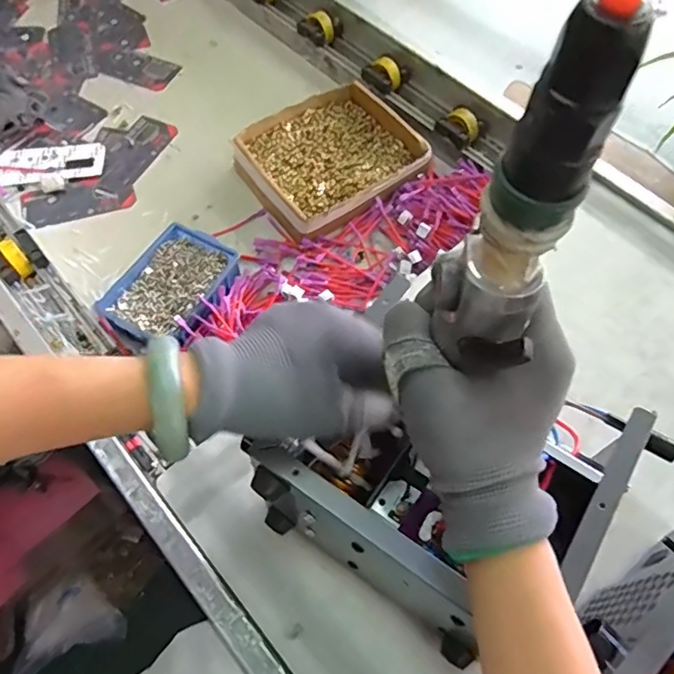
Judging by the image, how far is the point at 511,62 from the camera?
0.744m

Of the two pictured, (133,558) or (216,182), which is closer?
(216,182)

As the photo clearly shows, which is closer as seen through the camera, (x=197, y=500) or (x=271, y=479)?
(x=271, y=479)

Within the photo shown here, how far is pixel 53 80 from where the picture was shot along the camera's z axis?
0.854 meters

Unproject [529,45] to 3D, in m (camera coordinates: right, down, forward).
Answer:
(0.267, -0.404, 0.756)

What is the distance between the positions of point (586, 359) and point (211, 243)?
1.423ft

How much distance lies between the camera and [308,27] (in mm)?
836

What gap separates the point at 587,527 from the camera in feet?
1.073

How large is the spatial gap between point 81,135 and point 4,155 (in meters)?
0.108

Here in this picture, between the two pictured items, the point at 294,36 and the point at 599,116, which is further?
the point at 294,36

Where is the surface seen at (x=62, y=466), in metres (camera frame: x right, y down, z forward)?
(-0.444, 0.208, 0.881)

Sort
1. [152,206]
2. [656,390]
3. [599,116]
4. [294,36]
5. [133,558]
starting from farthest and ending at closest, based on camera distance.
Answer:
[133,558]
[294,36]
[152,206]
[656,390]
[599,116]

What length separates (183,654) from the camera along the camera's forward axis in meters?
0.524

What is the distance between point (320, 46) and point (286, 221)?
335 mm

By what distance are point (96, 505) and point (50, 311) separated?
1.940 feet

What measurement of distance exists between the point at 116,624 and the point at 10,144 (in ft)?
2.929

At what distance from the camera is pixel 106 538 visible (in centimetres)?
106.8

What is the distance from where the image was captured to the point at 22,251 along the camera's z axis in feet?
2.079

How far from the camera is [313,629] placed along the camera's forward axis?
432 millimetres

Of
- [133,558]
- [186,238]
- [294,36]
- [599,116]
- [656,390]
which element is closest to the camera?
[599,116]

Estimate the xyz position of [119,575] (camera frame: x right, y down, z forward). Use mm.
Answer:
(-435, 477, 1090)

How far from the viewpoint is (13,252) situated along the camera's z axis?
0.631 meters

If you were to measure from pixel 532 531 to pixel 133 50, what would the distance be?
3.113 feet
